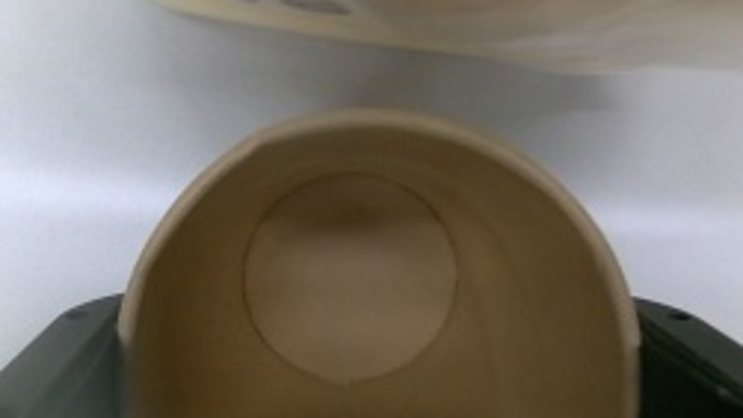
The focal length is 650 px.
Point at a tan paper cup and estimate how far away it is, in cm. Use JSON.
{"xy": [380, 318], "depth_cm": 16.2}
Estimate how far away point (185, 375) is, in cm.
10.2
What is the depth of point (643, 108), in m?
0.17
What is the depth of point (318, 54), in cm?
17.3
